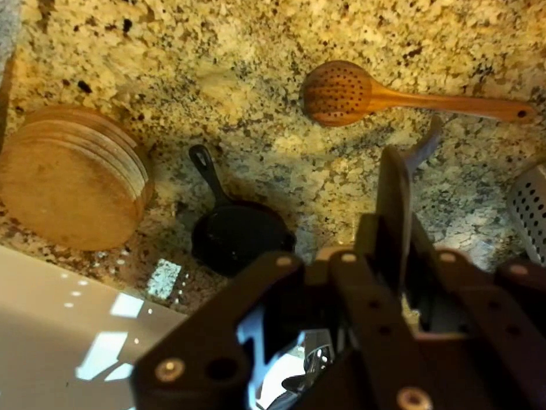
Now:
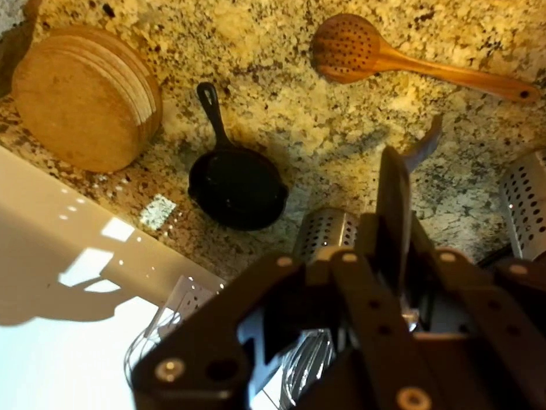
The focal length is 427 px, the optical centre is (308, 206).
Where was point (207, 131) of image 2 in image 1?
[203, 189]
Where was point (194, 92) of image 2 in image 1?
[185, 155]
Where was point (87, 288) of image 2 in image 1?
[107, 377]
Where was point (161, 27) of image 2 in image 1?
[142, 96]
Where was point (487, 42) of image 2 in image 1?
[478, 69]
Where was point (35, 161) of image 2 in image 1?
[29, 251]
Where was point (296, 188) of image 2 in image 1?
[301, 231]
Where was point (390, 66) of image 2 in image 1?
[384, 104]
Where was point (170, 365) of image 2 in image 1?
on the gripper
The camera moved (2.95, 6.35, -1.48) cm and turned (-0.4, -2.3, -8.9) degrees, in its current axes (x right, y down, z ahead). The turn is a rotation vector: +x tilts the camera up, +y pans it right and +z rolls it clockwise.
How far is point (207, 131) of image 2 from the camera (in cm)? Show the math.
Same point in image 1: (203, 189)
Lens distortion: small
Without the rotation = (203, 189) rotated by (0.4, 2.3, 8.9) degrees = (225, 172)
Disparity in y = 172 − 131 = 41 px
Pixels from centre = 172 − 206 = -34 px
Depth = (focal length × move down − pixels from centre × move ahead) / disparity = (427 × 6.35 − (-34) × (-1.48)) / 41 = (2711.45 − 50.32) / 41 = 2661.13 / 41 = 64.9 cm
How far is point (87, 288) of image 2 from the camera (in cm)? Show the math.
Same point in image 1: (107, 377)
Lens distortion: small
Without the rotation = (107, 377) rotated by (0.4, 2.3, 8.9) degrees = (105, 339)
Disparity in y = 339 − 288 = 51 px
Pixels from centre = 339 − 206 = 133 px
Depth = (focal length × move down − pixels from centre × move ahead) / disparity = (427 × 6.35 − 133 × (-1.48)) / 51 = (2711.45 − (-196.84)) / 51 = 2908.29 / 51 = 57.0 cm
